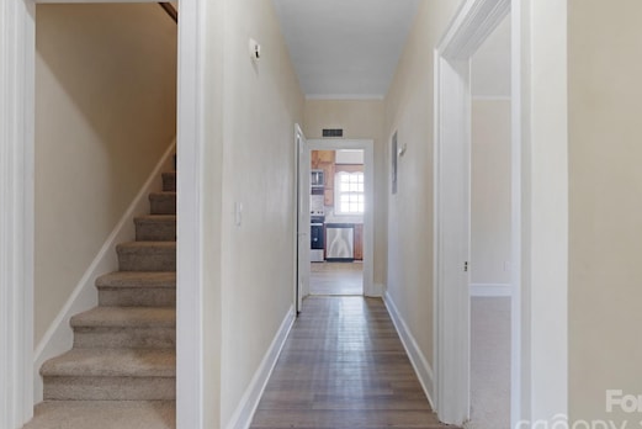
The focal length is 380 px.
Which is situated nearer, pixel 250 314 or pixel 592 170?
pixel 592 170

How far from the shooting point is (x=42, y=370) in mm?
2076

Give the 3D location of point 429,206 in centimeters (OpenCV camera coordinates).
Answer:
(71, -5, 244)

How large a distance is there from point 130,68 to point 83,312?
1.81 metres

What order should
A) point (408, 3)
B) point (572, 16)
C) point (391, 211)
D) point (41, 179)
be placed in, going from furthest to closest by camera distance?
point (391, 211) > point (408, 3) > point (41, 179) > point (572, 16)

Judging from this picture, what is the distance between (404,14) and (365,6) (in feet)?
1.13

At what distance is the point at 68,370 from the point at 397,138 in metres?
3.26

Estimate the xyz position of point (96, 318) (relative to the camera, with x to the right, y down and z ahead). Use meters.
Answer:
(-1.30, 0.60, 2.30)

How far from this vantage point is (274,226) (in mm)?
3075

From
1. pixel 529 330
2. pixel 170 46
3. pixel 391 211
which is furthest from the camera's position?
pixel 391 211

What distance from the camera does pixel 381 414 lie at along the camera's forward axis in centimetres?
224

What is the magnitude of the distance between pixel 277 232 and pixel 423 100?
1587 mm

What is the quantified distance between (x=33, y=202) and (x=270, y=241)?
1.44 metres

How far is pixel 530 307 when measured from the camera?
1.07 metres

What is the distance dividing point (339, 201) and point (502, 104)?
16.9 ft

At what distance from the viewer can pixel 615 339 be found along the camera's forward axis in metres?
0.90

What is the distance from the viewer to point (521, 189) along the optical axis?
3.64ft

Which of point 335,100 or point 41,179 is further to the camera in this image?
point 335,100

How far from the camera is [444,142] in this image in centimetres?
211

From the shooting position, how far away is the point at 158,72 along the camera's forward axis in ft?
11.3

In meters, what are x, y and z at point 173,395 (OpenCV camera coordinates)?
(-0.77, 0.95, 2.07)

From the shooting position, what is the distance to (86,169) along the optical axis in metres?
2.49

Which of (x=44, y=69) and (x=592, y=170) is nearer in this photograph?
(x=592, y=170)
